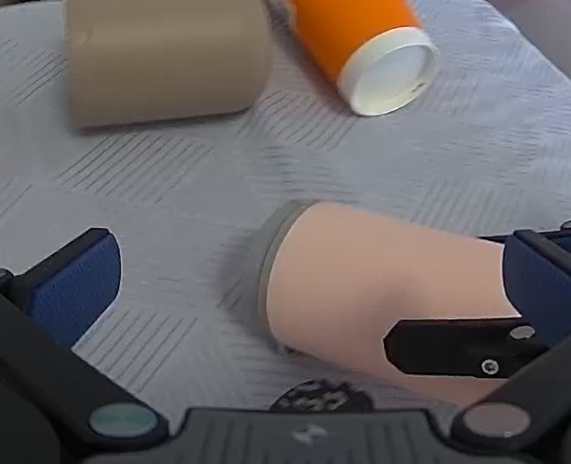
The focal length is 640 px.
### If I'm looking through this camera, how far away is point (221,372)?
0.260 metres

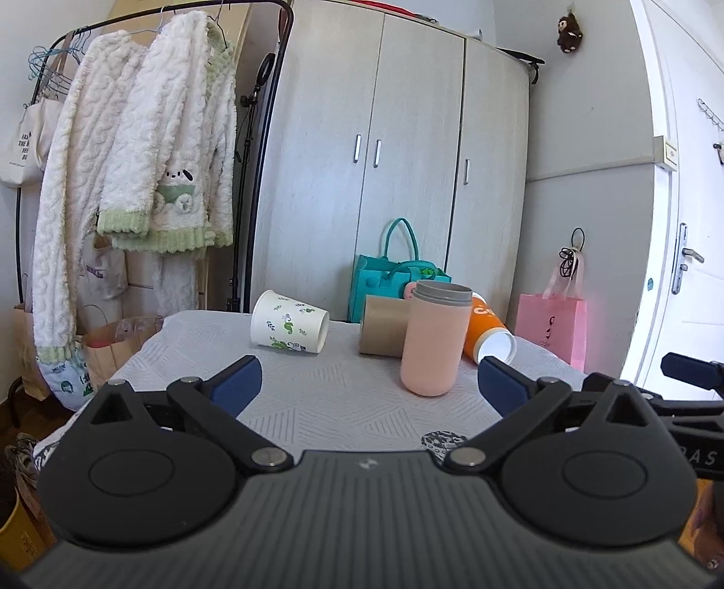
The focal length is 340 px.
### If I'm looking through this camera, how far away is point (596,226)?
0.903 metres

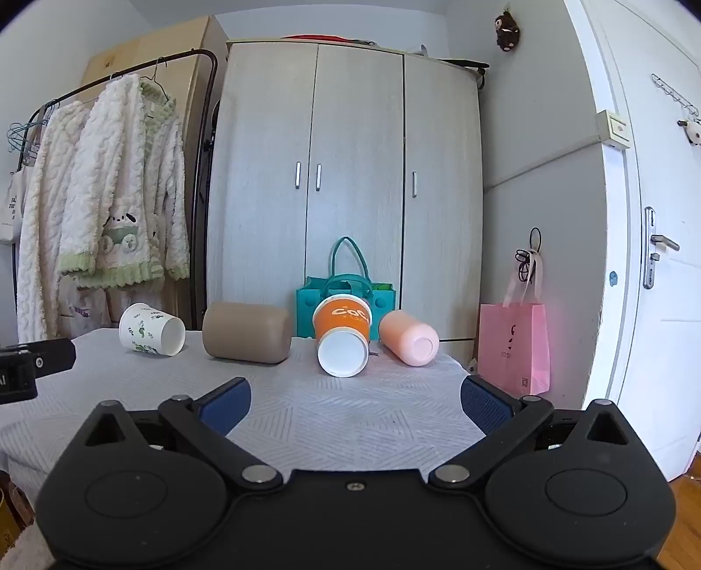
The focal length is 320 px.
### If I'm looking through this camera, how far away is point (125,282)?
0.711 metres

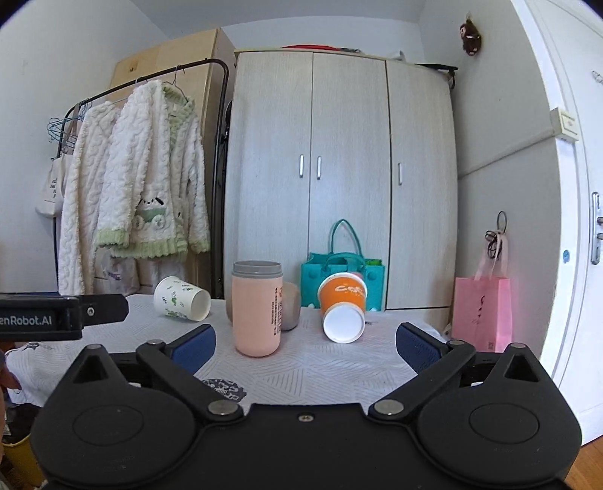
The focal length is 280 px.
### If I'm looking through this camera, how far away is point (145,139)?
0.711 metres

